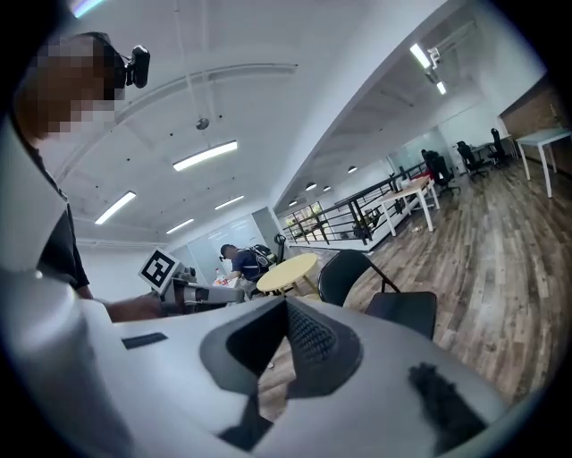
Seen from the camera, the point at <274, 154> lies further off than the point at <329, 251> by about 0.56m.
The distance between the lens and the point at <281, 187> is 4.43m.
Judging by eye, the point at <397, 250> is 1.72m from the camera.
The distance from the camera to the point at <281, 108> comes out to 2.39m.
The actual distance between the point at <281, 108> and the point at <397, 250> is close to 3.57m.
